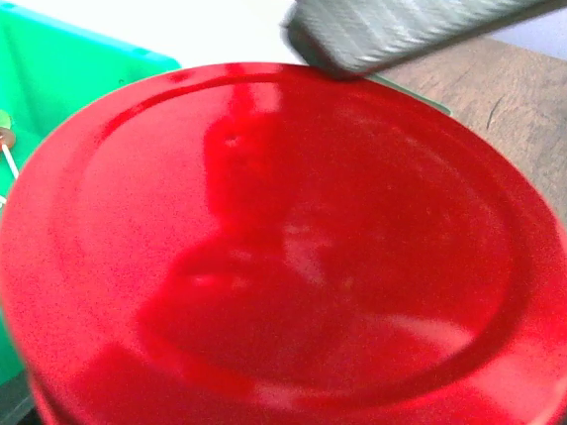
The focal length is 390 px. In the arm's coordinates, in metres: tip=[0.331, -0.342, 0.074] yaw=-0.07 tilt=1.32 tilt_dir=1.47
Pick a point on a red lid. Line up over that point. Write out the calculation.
Red lid: pixel (170, 226)
Going straight down, the gripper lands at: (261, 332)
Offset right in the picture ≈ -0.016 m
Offset up in the picture ≈ -0.022 m (measured parallel to the ground, though from here the point appears above the landing spot)
Picture right, in the arm's axes = (cos(yaw), sin(yaw)) = (cos(-0.07), sin(-0.07)) = (0.998, -0.070)
Picture up, in the arm's axes = (-sin(yaw), cos(yaw)) = (0.070, 0.998)
Move = offset right × picture right + offset up × picture up = -0.016 × (0.998, -0.070) + (-0.022) × (0.070, 0.998) = (-0.018, -0.021) m
Target = tip + move = (0.331, -0.342) + (-0.018, -0.021) = (0.313, -0.363) m
Length of the move = √((-0.018)² + (-0.021)²) = 0.028 m
Lined up to begin with (within 0.02 m)? 0.028 ≥ 0.02, so no
